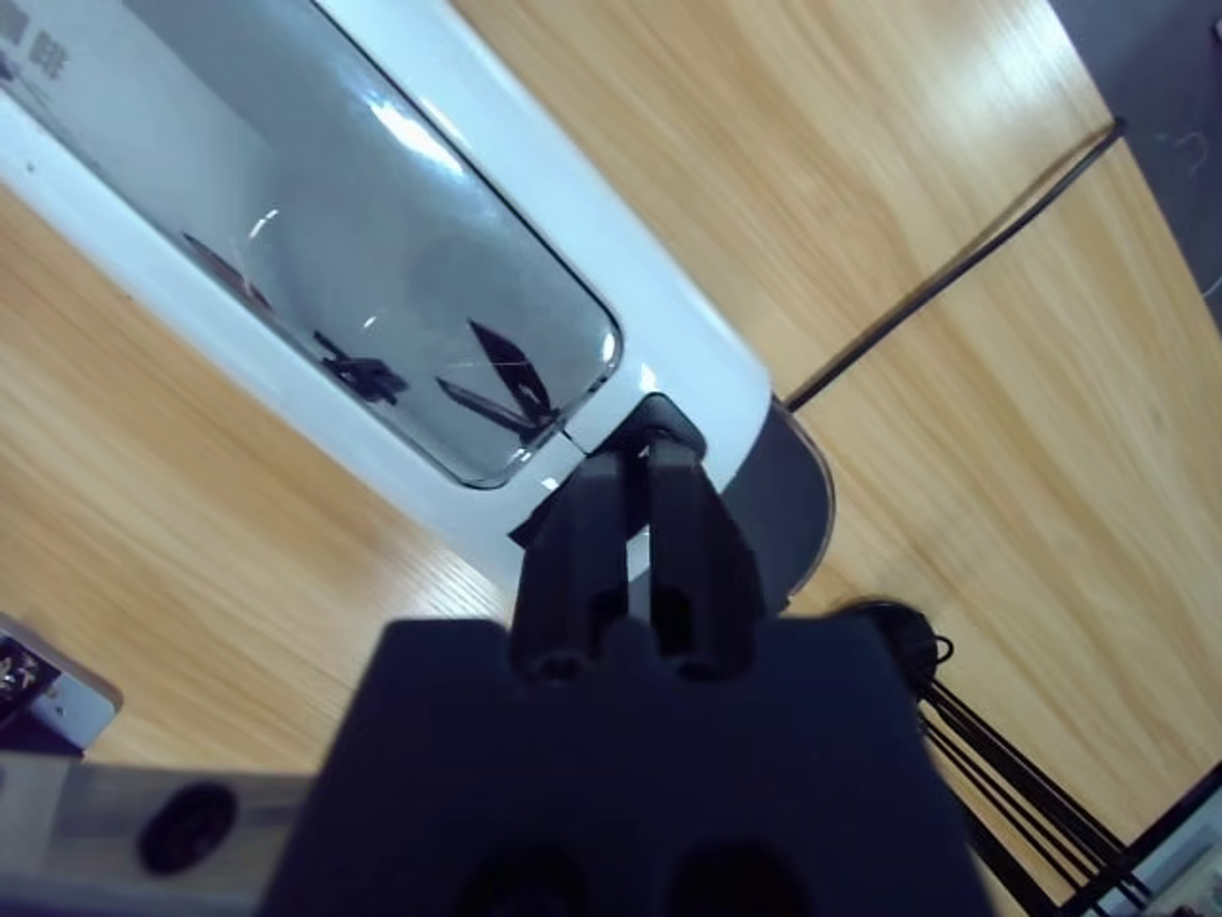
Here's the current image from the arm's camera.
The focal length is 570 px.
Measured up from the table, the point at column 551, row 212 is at 213 mm.
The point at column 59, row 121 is 212 mm above the table.
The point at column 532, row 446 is 218 mm above the table.
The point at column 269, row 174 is 213 mm above the table.
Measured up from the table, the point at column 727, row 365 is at 208 mm.
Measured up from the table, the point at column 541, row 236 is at 215 mm.
